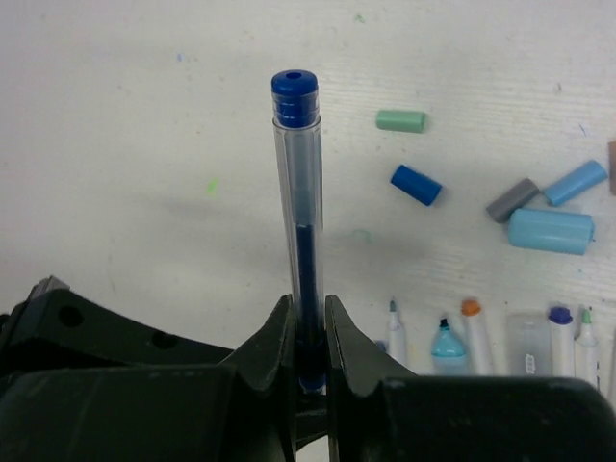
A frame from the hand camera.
Input: To grasp the dark blue cap at column 422, row 188, what opening width is needed?
Output: 0.015 metres
Input: Tell me the actual length of the dark blue cap at column 422, row 188.
Output: 0.030 metres
Input: Looking at this photo, is the white barrel at column 475, row 327 or the blue pen farther from where the picture was taken?
A: the blue pen B: the white barrel
Output: B
